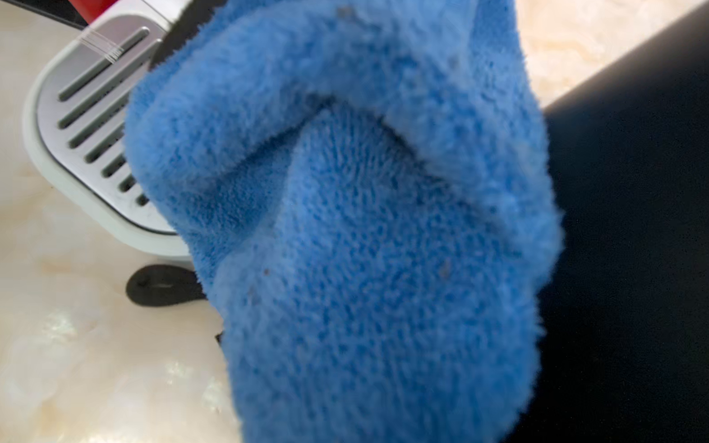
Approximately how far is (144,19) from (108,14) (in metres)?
0.01

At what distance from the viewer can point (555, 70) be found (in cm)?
21.9

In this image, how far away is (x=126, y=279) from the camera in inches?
5.41

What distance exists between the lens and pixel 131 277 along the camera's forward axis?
0.441 feet

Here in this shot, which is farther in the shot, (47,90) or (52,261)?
(52,261)

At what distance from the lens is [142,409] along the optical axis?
130 mm

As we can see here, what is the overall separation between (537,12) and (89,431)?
13.97 inches

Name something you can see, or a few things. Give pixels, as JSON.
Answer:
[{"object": "blue cloth", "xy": [348, 226]}]

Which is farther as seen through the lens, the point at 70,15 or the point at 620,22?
the point at 620,22

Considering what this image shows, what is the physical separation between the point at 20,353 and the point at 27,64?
12.8cm

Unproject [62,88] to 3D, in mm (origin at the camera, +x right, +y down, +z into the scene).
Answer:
(-112, -48, 111)

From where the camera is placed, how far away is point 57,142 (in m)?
0.11

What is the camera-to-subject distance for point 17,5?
0.481 ft

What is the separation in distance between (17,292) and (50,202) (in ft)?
0.12

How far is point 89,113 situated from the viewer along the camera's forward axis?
11.4cm

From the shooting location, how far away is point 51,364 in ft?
0.41

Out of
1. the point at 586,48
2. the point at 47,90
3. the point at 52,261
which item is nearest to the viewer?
the point at 47,90

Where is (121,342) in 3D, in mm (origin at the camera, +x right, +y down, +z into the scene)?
(-102, 49, 133)
